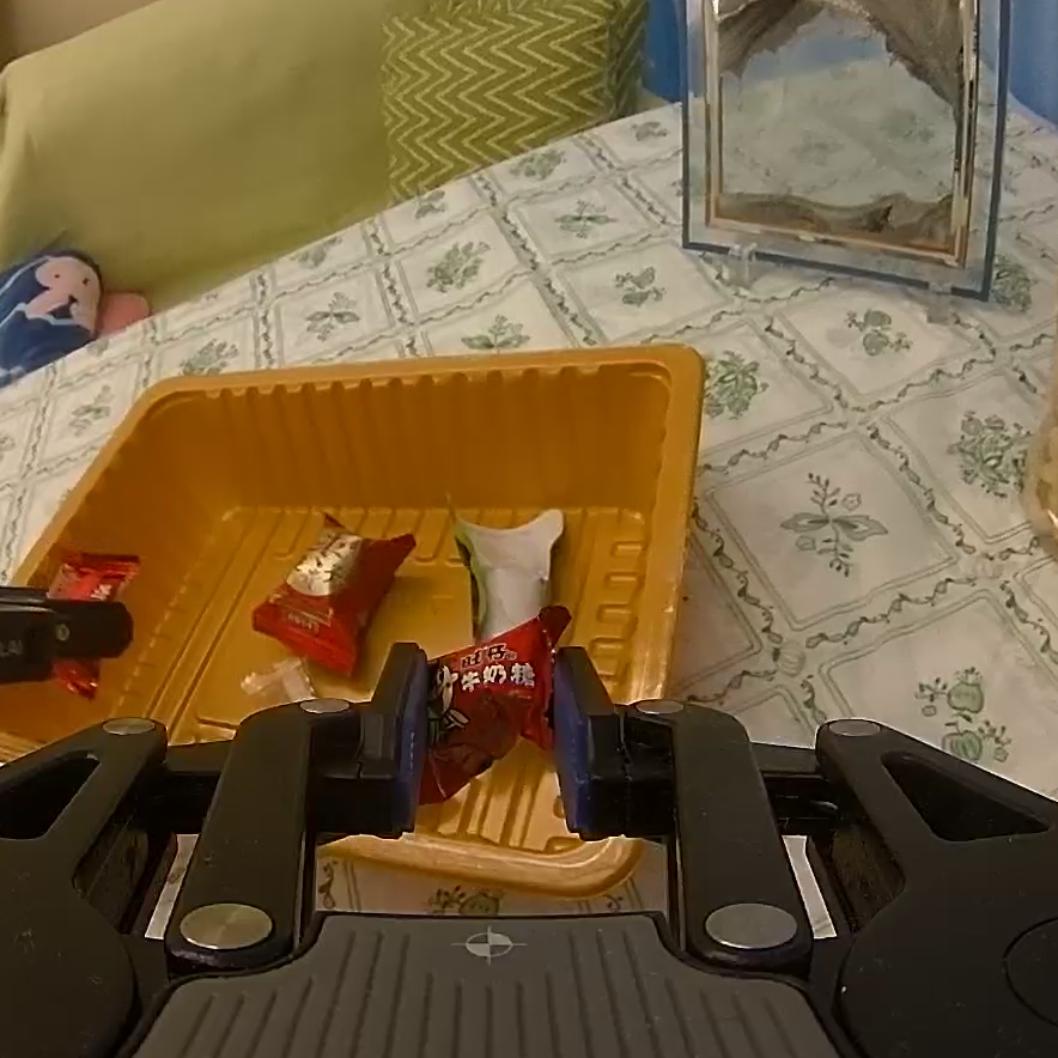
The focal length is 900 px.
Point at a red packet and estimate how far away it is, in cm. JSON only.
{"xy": [326, 600], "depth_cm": 33.7}
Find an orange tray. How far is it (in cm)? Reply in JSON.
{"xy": [220, 475], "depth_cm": 43.1}
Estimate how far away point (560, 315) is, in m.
0.481
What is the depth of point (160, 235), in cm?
133.7
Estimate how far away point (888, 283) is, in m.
0.423
